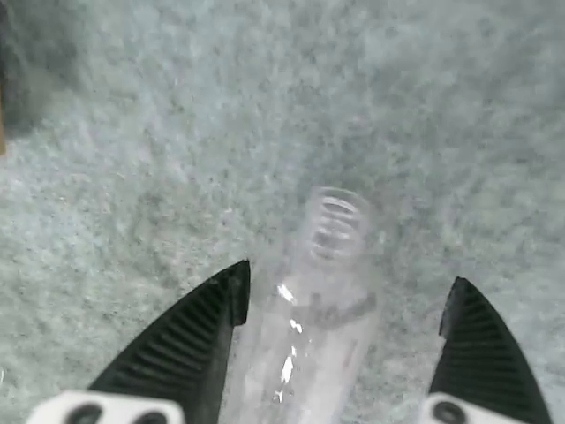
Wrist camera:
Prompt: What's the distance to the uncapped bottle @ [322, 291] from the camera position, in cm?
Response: about 15.4 cm

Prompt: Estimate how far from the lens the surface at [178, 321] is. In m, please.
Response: about 0.102 m

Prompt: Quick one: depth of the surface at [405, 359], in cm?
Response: about 16.6 cm

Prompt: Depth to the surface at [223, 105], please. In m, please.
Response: about 0.126 m

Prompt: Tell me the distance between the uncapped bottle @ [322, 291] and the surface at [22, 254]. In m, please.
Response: about 0.119 m

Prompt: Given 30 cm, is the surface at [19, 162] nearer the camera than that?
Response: yes

